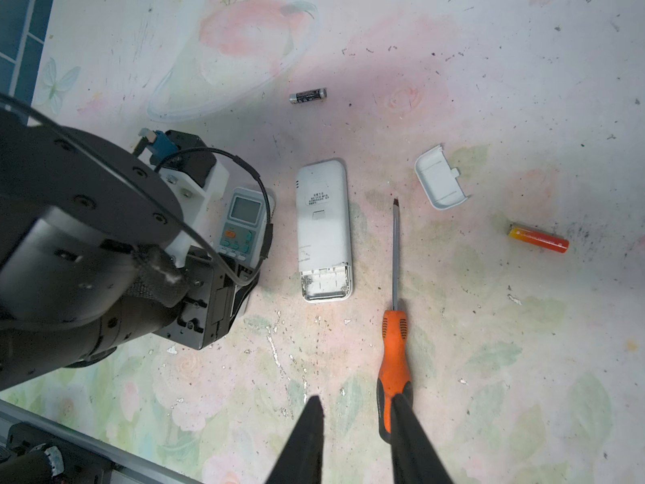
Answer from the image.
Farther one, the white battery cover or the point at (126, 433)? point at (126, 433)
Can you see an orange battery? yes
Let me know the depth of the point at (615, 282). In millimetres, please. Digits only. 186
I want to know how far the orange-handled screwdriver @ (395, 327) is from the camera. In millimetres, please. Digits only. 229
